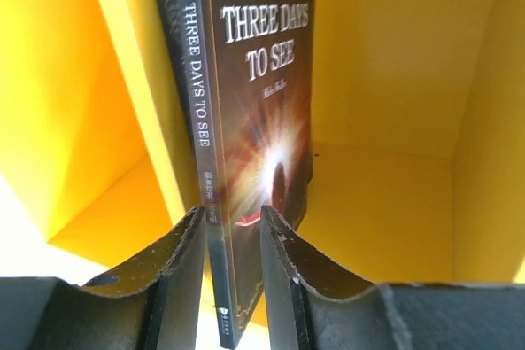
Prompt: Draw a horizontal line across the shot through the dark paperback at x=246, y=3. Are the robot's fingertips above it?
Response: no

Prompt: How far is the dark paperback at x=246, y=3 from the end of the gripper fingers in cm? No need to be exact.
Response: 9 centimeters

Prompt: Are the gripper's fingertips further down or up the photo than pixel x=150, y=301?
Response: up

